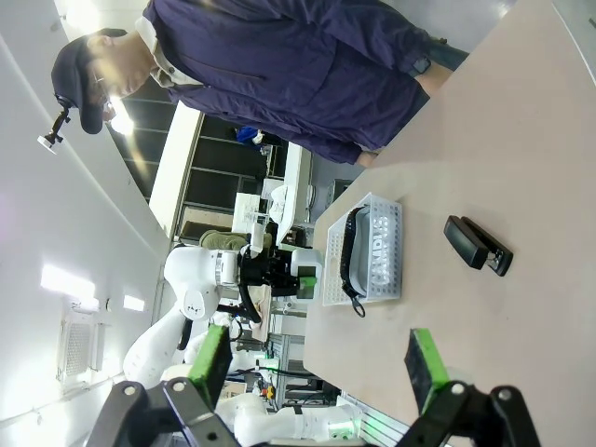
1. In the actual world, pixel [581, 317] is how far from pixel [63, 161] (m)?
Straight line: 2.815 metres.
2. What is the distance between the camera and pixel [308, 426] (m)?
That's 0.954 metres.
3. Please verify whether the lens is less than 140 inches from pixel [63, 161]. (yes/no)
Yes
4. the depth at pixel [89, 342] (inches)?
It's roughly 107.0 inches from the lens.
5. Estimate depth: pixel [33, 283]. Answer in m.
Somewhere near 1.838 metres.
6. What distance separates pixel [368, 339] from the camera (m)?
Pixel [368, 339] sits about 0.720 metres away.
